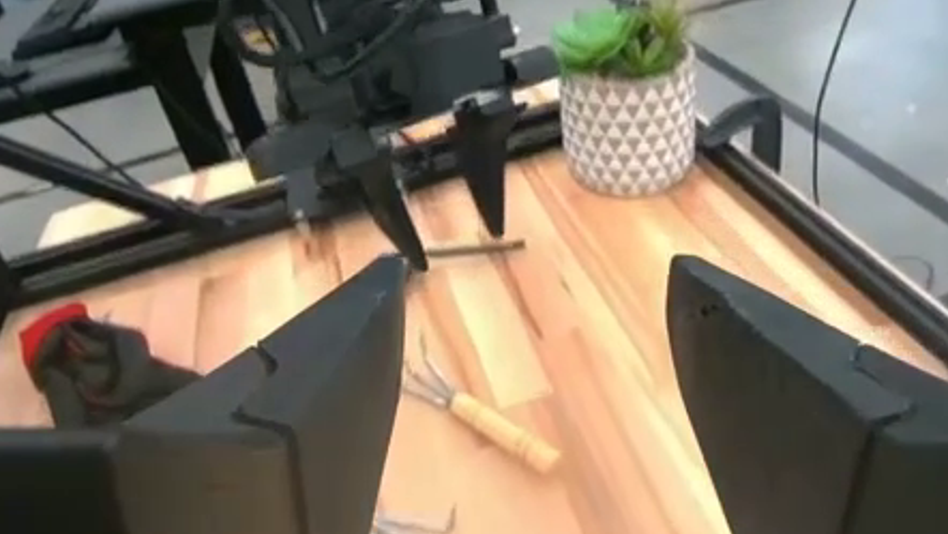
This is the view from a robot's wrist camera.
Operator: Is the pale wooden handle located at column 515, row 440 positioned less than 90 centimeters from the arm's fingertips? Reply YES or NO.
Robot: YES
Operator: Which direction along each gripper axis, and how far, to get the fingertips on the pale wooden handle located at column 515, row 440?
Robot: right by 1.6 centimeters / down by 27.5 centimeters / forward by 27.1 centimeters
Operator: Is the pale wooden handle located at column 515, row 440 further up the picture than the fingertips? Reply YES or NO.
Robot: NO
